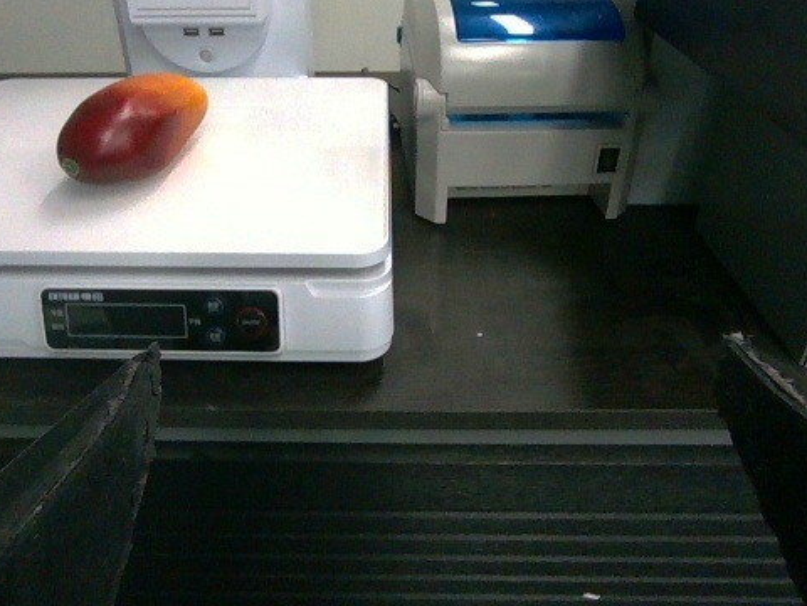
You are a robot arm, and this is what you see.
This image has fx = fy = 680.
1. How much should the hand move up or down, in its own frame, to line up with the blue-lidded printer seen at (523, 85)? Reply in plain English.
The up/down offset of the blue-lidded printer seen at (523, 85) from the tool axis, in the gripper frame, is 3.8 inches down.
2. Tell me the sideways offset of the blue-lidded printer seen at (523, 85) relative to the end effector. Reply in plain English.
I need to move sideways to line up with the blue-lidded printer seen at (523, 85), and the move is 3.8 inches to the right.
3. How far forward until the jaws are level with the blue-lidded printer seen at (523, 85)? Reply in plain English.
Projected onto the approach axis, the distance from the fingertips to the blue-lidded printer seen at (523, 85) comes to 15.7 inches.
